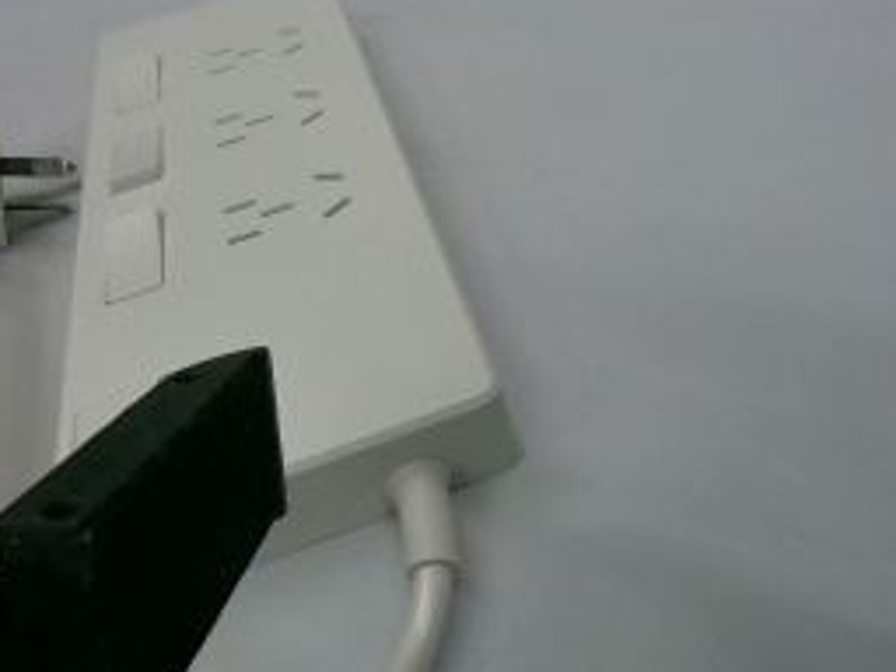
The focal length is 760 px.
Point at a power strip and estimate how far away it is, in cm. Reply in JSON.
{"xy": [278, 225], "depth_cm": 18.4}
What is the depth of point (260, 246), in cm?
18.0
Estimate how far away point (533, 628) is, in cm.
13.8
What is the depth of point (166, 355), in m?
0.160
